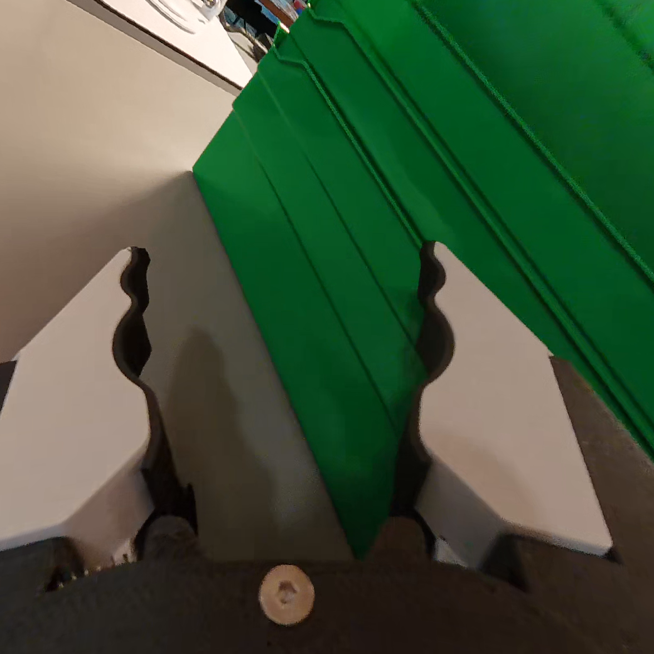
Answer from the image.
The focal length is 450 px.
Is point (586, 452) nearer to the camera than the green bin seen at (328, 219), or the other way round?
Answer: point (586, 452)
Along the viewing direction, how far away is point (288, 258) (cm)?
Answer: 22.5 cm
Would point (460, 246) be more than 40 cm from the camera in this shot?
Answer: nope
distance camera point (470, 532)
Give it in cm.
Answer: 7.0 cm
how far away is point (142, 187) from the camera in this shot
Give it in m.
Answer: 0.231 m
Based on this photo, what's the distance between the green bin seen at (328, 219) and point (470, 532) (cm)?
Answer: 16.3 cm
